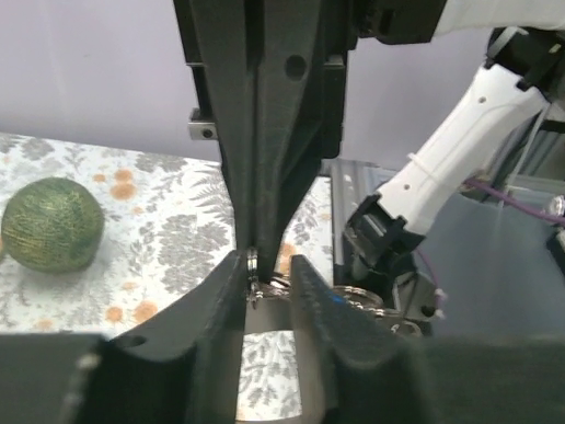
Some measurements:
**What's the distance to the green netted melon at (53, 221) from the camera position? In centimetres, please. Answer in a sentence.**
The distance between the camera and the green netted melon at (53, 221) comes out to 49.7 centimetres.

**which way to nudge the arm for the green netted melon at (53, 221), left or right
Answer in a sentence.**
In the photo, the green netted melon at (53, 221) is found to the left of the gripper.

